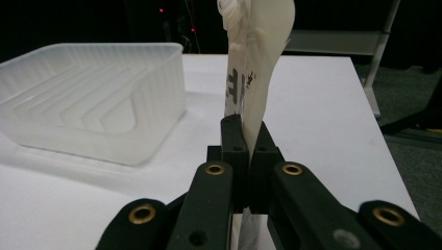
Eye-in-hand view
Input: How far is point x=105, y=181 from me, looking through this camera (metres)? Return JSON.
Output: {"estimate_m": 0.236}
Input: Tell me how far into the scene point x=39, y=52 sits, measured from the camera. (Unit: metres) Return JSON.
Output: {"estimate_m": 0.329}
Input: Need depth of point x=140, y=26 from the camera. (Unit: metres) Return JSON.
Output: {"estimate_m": 1.480}
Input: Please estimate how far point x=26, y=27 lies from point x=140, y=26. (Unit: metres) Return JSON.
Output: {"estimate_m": 0.594}
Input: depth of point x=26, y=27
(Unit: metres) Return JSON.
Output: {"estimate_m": 1.117}
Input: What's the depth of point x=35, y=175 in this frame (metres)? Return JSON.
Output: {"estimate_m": 0.253}
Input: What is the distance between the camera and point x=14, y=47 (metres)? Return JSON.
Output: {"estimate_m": 1.097}
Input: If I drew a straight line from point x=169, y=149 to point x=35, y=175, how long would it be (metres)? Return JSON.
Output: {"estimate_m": 0.151}
